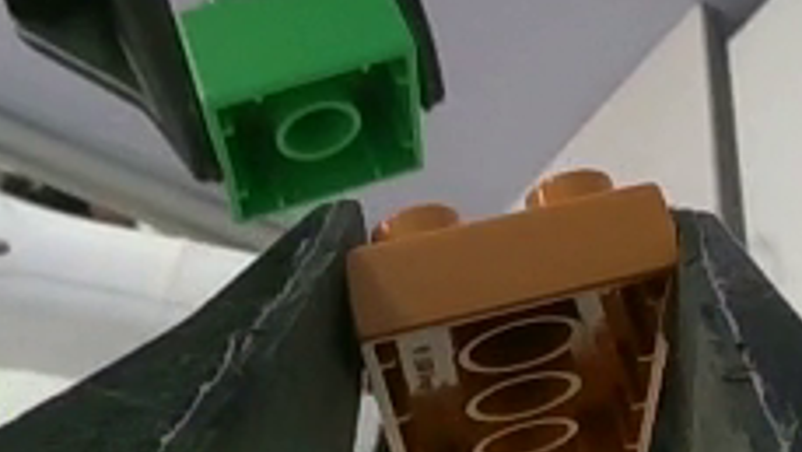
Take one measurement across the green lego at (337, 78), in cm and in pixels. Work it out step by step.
Real size ≈ 3.2 cm
Opposite edges: (206, 115), (416, 57)
Size in pixels = √((416 - 206)² + (115 - 57)²) = 218 px
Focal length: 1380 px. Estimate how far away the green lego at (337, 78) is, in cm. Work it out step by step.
Distance = focal length × real size / size in pixels = 1380 × 3.2 / 218 = 20.3 cm
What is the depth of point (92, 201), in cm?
83.3
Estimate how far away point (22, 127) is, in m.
0.827
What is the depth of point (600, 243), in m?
0.132
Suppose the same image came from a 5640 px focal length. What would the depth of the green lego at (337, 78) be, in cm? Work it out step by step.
Distance = focal length × real size / size in pixels = 5640 × 3.2 / 218 = 82.8 cm
